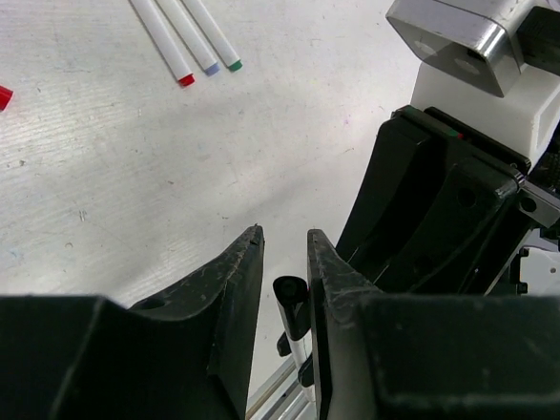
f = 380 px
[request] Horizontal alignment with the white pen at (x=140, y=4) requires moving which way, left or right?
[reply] Left.
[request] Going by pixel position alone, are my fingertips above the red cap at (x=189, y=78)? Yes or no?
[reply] No.
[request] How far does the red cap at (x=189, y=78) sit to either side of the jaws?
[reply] Left: 81 millimeters.
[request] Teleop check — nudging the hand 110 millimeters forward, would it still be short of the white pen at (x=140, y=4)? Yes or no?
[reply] Yes.
